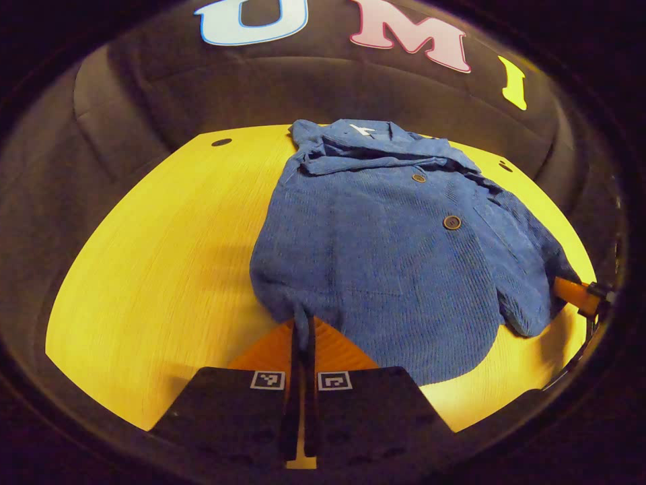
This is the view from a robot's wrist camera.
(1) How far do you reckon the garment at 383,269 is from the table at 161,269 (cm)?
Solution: Approximately 22.9 centimeters.
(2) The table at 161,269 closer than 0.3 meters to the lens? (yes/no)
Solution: Yes.
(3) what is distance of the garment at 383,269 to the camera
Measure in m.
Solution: Approximately 0.180 meters.
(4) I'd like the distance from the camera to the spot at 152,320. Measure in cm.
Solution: Approximately 14.5 centimeters.
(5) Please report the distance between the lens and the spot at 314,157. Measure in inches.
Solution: Approximately 12.3 inches.
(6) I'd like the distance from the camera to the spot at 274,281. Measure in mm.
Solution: Approximately 170 millimeters.
